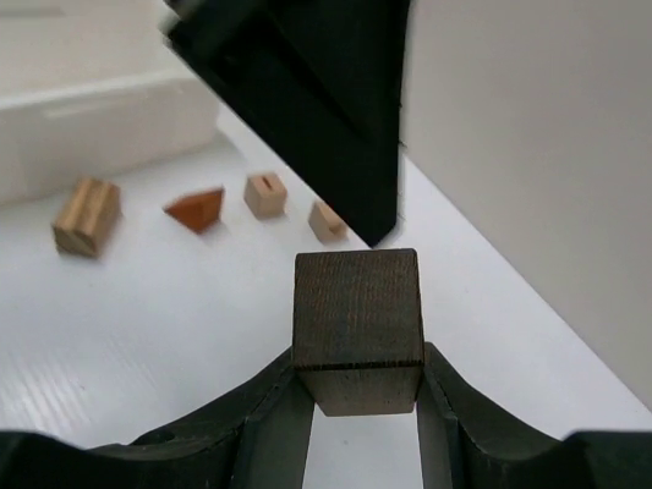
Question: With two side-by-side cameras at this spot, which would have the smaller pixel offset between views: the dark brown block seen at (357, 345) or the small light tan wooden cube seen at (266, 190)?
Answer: The small light tan wooden cube

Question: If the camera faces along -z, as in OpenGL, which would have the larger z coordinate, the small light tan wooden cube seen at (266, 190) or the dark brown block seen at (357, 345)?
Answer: The dark brown block

